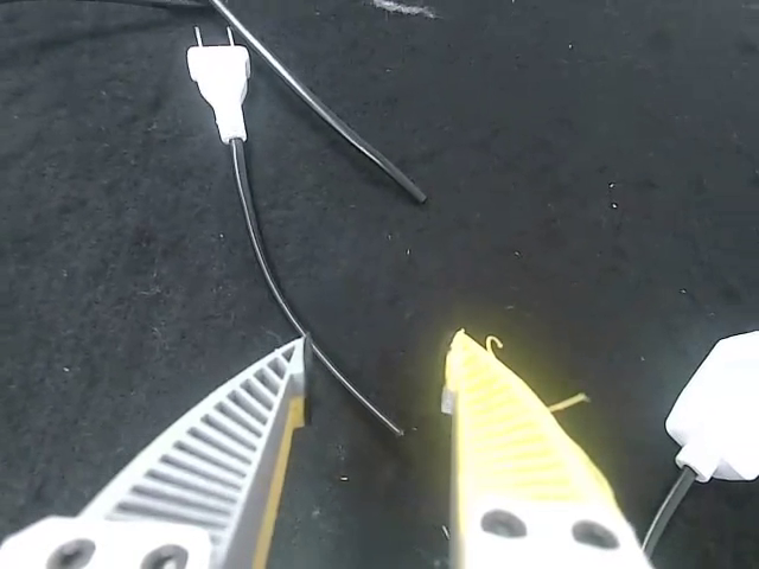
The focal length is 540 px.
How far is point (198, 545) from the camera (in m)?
0.068
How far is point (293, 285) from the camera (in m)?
0.191
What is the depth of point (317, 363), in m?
0.182
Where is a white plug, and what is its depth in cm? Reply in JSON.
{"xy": [219, 68], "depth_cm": 20.8}
